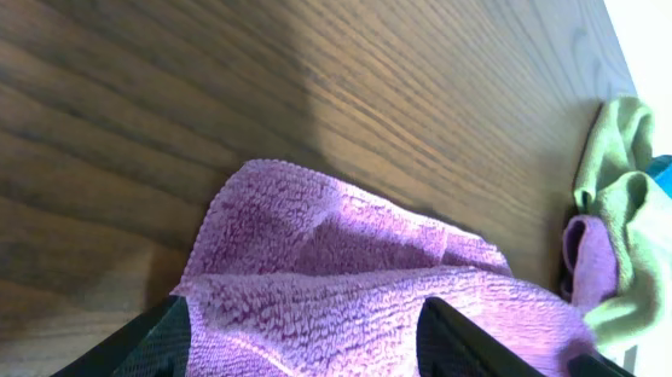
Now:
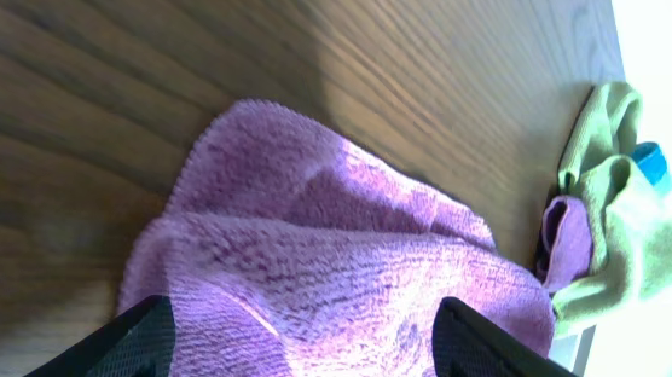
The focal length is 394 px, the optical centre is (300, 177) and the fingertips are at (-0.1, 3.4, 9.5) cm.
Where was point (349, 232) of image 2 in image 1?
[360, 276]
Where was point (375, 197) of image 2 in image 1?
[383, 235]
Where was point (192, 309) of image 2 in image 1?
[213, 356]
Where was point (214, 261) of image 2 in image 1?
[234, 322]
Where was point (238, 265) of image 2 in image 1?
[256, 326]
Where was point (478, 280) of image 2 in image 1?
[502, 304]
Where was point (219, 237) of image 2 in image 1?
[239, 301]
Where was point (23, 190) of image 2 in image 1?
[63, 257]
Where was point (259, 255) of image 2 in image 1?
[275, 316]
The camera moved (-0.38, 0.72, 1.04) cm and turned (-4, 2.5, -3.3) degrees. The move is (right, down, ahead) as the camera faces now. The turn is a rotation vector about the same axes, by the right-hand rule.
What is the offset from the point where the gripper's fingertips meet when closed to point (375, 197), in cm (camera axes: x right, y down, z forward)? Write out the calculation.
In image 1: (383, 235)
Lens distortion: small
Without the rotation = (383, 235) rotated by (4, -2.5, 3.3) degrees = (362, 211)
Shift in y = 211 - 197 = 14 px
Pixels from centre = 211 - 177 = 34 px
Depth = (focal length × move down - pixels from centre × move ahead) / shift = (394 × 0.72 - 34 × 1.04) / 14 = (283.68 - 35.36) / 14 = 248.32 / 14 = 17.7 cm
Right of the camera = (x - centre x) × depth / focal length = (375 - 300) × 17.7 / 394 = 3.4 cm
Down from the camera = (y - centre y) × depth / focal length = (197 - 177) × 17.7 / 394 = 0.9 cm
From the fingertips = (right, down, depth) - fingertips = (3.4, 0.9, 17.7) - (-0.1, 3.4, 9.5) = (3.5, -2.5, 8.2) cm
Is that point where the fingertips would close? no
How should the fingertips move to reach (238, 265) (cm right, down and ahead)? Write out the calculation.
In image 1: (256, 326)
Lens distortion: small, but the parallax is too slight for a reliable depth
Estimated depth ≈ 10.8 cm
Right of the camera = (x - centre x) × depth / focal length = (238 - 300) × 10.8 / 394 = -1.7 cm
Down from the camera = (y - centre y) × depth / focal length = (265 - 177) × 10.8 / 394 = 2.4 cm
From the fingertips = (right, down, depth) - fingertips = (-1.7, 2.4, 10.8) - (-0.1, 3.4, 9.5) = (-1.6, -1.0, 1.3) cm
Is that point where the fingertips would close? no
